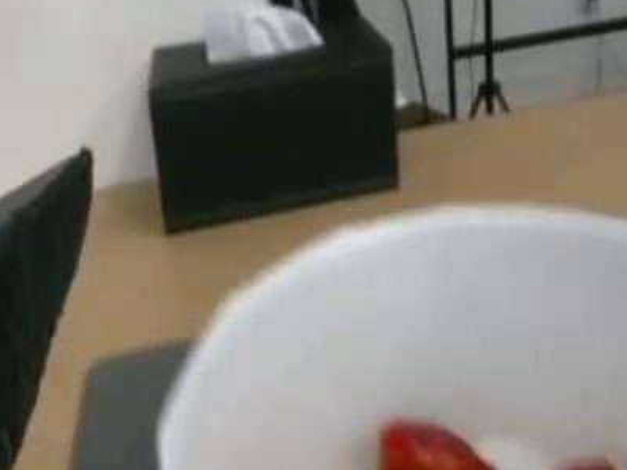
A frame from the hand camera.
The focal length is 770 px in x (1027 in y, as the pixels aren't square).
Tell me which of the white bowl at pixel (550, 334) and the tissue box at pixel (265, 136) sits nearer to the lens. Answer in a sentence.
Answer: Checking the white bowl at pixel (550, 334) against the tissue box at pixel (265, 136), the one with less depth is the white bowl.
What does the tissue box at pixel (265, 136) measure lengthwise? Answer in a sentence.
Answer: Tip to tip, the tissue box at pixel (265, 136) measures about 19.5cm.
How long would a straight line from the white bowl at pixel (550, 334) to the tissue box at pixel (265, 136) be? Reply in plain English.
Answer: Straight-line distance, the white bowl at pixel (550, 334) to the tissue box at pixel (265, 136): 33.4cm.
